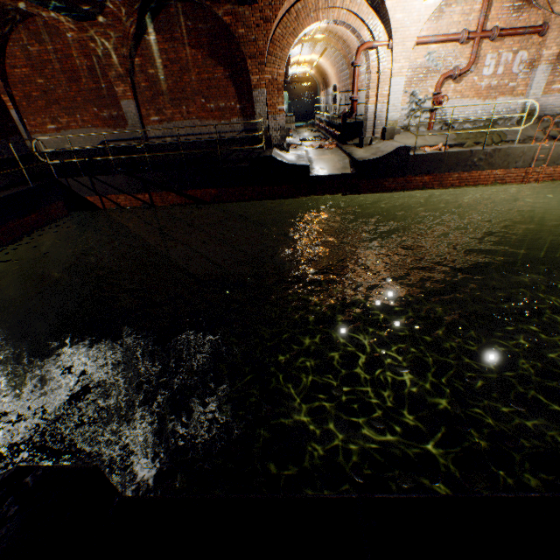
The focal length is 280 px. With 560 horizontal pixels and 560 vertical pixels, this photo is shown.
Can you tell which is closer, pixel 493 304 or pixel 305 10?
pixel 305 10

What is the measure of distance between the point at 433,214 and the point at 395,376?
245 inches

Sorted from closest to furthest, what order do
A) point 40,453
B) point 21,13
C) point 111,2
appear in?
point 40,453 → point 111,2 → point 21,13

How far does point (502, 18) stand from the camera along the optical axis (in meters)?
9.27

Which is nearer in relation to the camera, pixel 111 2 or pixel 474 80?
pixel 111 2

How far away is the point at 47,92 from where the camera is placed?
34.8 ft

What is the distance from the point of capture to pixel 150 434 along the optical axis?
729cm

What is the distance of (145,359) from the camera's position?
31.2 ft

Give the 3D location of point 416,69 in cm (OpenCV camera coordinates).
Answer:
(490, -753, 1002)

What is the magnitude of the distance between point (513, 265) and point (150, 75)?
624 inches

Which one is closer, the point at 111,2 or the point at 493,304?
the point at 111,2

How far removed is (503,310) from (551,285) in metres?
2.55

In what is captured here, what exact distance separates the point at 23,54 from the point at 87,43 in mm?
2888

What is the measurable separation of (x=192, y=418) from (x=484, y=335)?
958 cm

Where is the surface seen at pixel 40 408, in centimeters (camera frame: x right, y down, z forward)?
(-656, 352, 768)

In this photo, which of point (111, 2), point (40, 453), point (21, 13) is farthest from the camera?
point (21, 13)

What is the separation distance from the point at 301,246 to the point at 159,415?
295 inches

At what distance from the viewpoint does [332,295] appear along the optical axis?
11.1m

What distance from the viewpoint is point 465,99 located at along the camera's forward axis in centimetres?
1045

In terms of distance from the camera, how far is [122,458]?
667 cm

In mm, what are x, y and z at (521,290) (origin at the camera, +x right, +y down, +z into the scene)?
(9181, 417, 10664)

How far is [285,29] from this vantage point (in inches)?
371

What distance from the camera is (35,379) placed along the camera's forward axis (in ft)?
27.1
